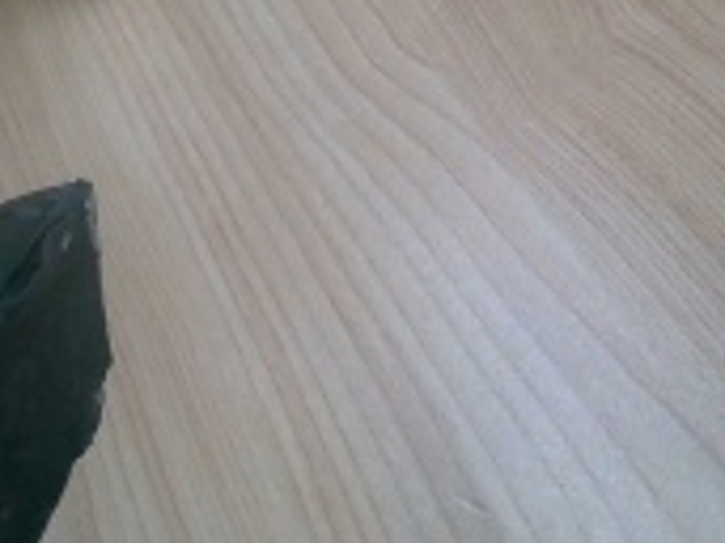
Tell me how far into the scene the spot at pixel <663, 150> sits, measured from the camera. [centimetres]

22.7 centimetres

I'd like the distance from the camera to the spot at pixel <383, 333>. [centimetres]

20.9 centimetres

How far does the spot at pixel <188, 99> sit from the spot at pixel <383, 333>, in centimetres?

9.5 centimetres

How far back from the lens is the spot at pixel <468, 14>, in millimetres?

261 millimetres

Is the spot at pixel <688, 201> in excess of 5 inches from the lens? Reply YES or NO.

YES

